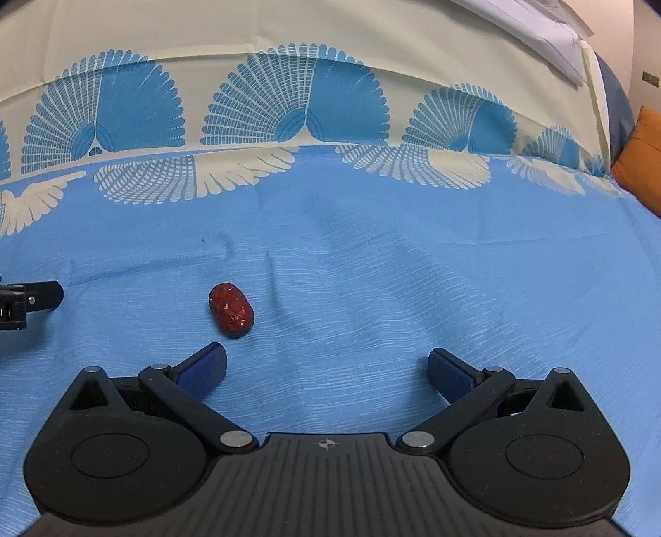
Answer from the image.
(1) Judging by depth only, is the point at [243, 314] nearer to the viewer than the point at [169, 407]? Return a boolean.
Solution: False
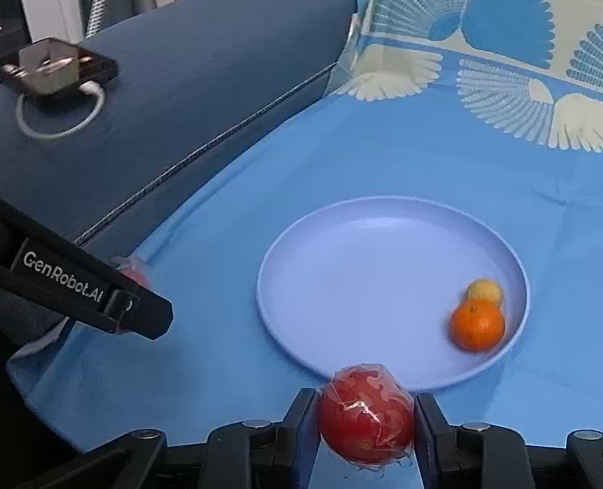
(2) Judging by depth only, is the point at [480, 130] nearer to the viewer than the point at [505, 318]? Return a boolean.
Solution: False
